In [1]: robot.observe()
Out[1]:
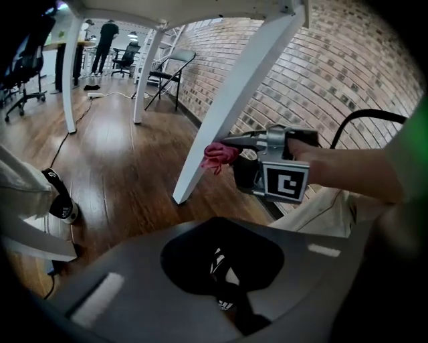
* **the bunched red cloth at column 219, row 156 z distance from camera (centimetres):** 20.3
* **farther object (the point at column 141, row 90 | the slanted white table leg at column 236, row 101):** point at column 141, row 90
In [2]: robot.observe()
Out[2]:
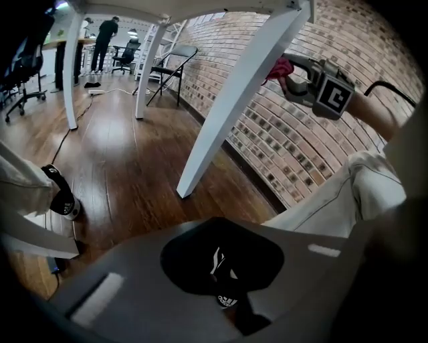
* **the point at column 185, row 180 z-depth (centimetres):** 35.9
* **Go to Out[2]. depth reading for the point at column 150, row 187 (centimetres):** 39.6
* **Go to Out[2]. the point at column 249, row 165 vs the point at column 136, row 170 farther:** point at column 249, row 165
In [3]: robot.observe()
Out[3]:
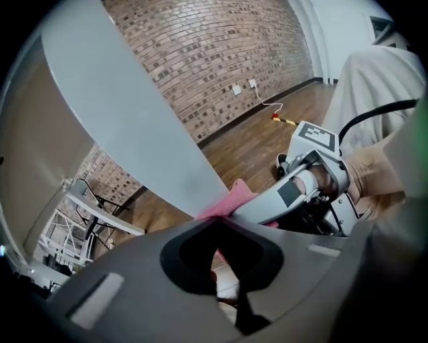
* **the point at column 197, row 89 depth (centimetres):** 84.1
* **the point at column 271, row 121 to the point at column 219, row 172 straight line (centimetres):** 79.2
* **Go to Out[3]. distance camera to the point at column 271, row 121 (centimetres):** 94.7
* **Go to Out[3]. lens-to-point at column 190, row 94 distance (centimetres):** 84.2
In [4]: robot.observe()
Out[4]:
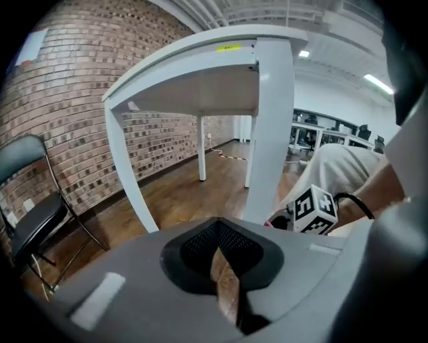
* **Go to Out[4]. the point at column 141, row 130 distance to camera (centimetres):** 86.6
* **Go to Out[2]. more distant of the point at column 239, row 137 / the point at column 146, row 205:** point at column 239, row 137
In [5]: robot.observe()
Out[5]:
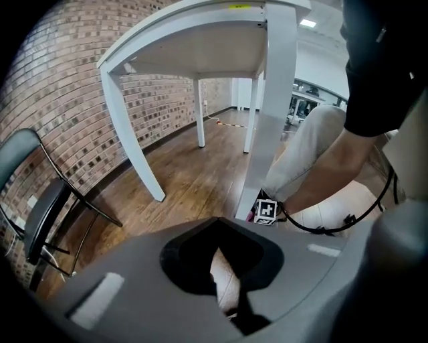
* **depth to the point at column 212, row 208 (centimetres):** 56.8
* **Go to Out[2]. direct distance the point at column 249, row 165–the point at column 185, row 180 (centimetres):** 55.1
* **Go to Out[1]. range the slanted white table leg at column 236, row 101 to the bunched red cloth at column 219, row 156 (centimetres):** 11.1
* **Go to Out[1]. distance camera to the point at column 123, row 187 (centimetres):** 34.7
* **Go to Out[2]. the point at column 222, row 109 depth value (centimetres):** 19.3
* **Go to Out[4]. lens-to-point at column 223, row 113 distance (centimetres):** 80.4
